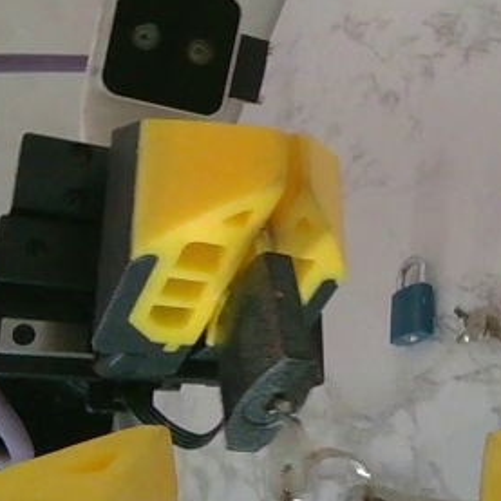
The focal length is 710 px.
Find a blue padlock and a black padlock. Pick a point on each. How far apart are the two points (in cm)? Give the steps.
Blue padlock: at (411, 302), depth ≈ 33.4 cm
Black padlock: at (270, 339), depth ≈ 13.6 cm
Gap in the image plane ≈ 5.7 cm
Depth gap = 33.4 − 13.6 = 19.8 cm
Straight-line distance = √(gap in the image plane² + depth gap²) = √(5.7² + 19.8²) = 20.6 cm
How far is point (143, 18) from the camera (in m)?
0.223
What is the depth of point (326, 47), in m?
0.559
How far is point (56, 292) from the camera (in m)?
0.200
